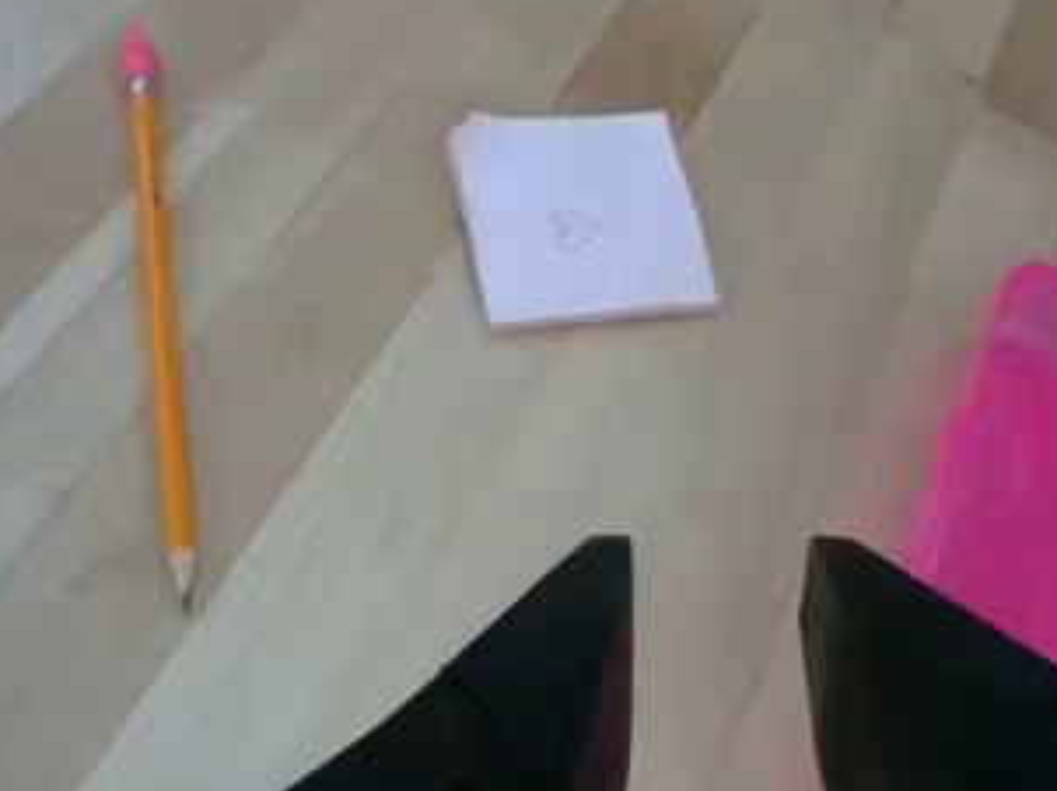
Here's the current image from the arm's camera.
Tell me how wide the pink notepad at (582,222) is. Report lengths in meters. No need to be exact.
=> About 0.08 m
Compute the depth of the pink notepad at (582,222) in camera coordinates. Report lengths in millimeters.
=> About 369 mm
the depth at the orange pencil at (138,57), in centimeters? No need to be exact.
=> About 37 cm
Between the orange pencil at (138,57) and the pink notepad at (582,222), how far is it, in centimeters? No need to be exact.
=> About 16 cm
